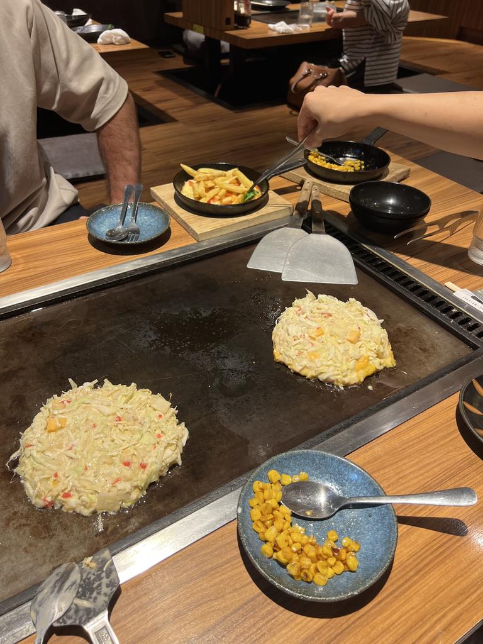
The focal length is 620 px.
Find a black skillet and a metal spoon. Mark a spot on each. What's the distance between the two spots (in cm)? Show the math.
Black skillet: at (236, 207), depth ≈ 100.0 cm
Metal spoon: at (331, 500), depth ≈ 60.9 cm
Difference in the image plane ≈ 37.3 cm
Depth difference = 100.0 - 60.9 = 39.1 cm
Distance = √(difference in the image plane² + depth difference²) = √(37.3² + 39.1²) = 54.0 cm
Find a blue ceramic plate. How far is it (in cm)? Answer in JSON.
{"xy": [343, 521], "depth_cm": 60.4}
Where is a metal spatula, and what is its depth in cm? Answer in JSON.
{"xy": [319, 253], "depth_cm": 93.5}
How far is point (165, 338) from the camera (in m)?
0.809
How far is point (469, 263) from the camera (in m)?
0.950
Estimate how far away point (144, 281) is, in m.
0.897
